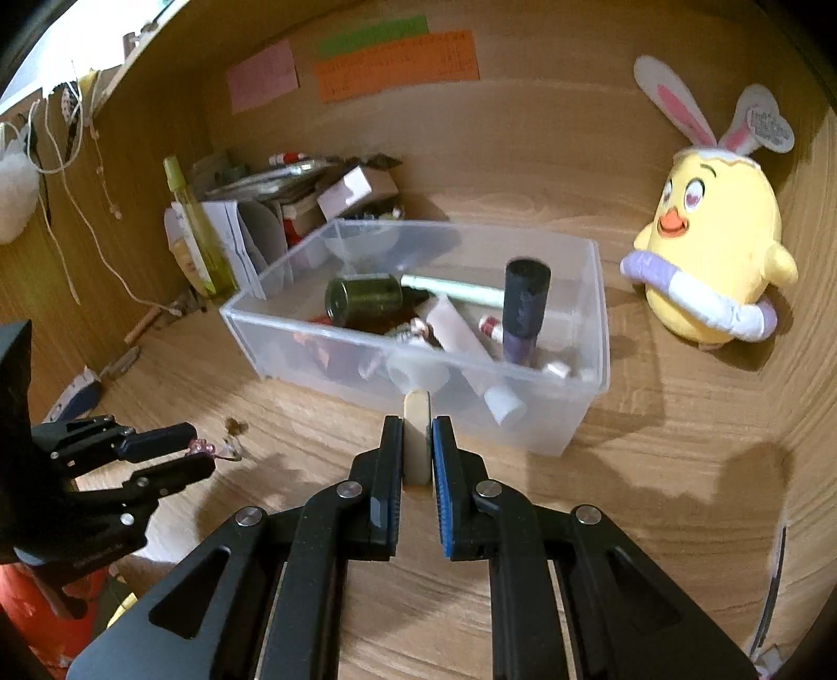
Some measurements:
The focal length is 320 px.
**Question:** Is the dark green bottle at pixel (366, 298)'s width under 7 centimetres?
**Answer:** Yes

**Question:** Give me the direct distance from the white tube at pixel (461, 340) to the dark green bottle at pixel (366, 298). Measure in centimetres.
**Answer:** Approximately 7.9 centimetres

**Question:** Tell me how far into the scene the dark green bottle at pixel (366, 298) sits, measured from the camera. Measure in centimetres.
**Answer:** Approximately 24.8 centimetres

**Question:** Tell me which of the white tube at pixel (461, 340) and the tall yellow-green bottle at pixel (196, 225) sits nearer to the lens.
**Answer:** The white tube

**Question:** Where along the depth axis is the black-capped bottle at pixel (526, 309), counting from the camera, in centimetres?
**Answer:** Approximately 17.4 centimetres

